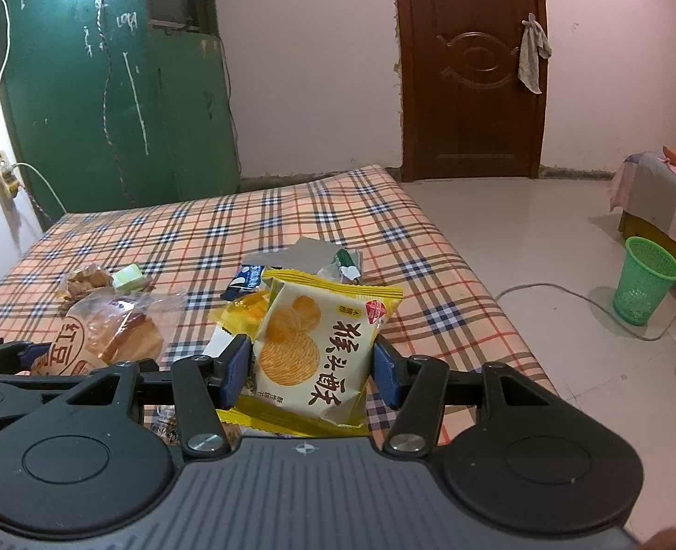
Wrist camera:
depth of the spot at pixel (95, 55) - 596 mm
distant one of the spot at pixel (217, 200), the spot at pixel (261, 235) - the spot at pixel (217, 200)
the spot at pixel (328, 261) distance to camera - 444 mm
measured distance the spot at pixel (401, 205) to the spot at pixel (217, 200) - 388 mm
depth to the spot at pixel (508, 290) - 1079 mm
